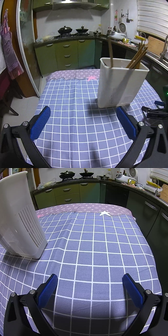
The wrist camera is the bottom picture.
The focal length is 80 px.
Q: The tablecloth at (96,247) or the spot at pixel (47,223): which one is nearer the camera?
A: It's the tablecloth at (96,247).
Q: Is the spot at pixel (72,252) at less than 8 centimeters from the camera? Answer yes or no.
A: No.
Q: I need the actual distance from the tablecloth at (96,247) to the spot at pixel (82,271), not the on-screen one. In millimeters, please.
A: Roughly 53 millimeters in a straight line.
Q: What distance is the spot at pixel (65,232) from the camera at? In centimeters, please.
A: 18.0 centimeters from the camera.
